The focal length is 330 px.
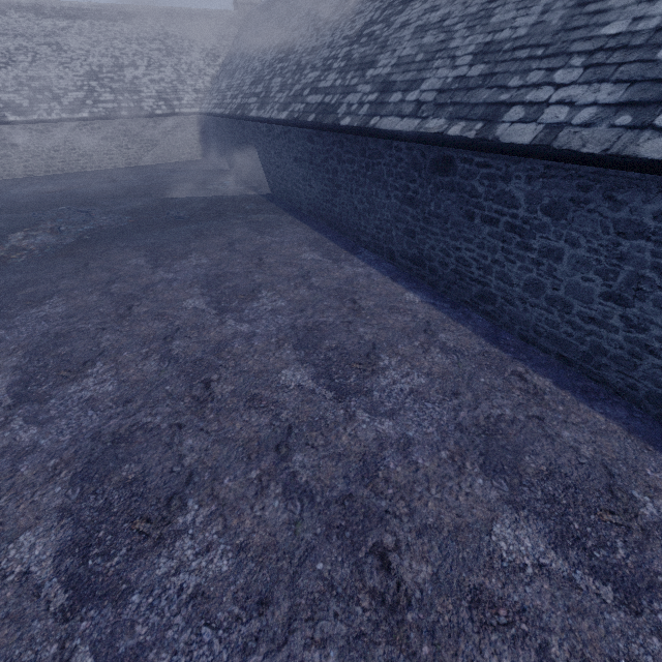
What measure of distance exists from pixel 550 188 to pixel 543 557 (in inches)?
174

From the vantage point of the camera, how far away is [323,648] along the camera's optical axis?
2.58 meters

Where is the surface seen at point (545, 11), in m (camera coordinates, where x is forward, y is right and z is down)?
(5.25, 3.40, -5.06)

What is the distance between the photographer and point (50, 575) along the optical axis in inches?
120

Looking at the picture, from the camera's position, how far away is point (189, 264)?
28.7 feet

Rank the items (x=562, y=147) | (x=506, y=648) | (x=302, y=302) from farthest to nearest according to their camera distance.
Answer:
(x=302, y=302), (x=562, y=147), (x=506, y=648)

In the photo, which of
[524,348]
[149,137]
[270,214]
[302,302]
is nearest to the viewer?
[524,348]

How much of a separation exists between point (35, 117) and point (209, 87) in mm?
10685

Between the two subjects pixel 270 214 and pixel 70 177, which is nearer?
pixel 270 214

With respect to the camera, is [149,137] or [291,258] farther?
[149,137]

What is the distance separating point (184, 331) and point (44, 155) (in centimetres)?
2317

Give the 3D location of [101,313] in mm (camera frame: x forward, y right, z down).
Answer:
(6809, -4713, -351)

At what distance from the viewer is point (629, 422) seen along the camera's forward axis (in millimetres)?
4215

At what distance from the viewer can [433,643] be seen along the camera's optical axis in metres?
2.58

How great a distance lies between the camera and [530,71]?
196 inches

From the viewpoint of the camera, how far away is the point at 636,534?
3.17 metres

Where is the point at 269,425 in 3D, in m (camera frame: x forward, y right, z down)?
(4.36, -0.81, 1.25)

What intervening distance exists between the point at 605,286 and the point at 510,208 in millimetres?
1744

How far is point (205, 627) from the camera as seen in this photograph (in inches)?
107

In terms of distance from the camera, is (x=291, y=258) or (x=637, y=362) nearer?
(x=637, y=362)

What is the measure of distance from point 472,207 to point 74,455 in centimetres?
691

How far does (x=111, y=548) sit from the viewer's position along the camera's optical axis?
3209 mm

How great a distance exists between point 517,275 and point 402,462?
3.60 metres
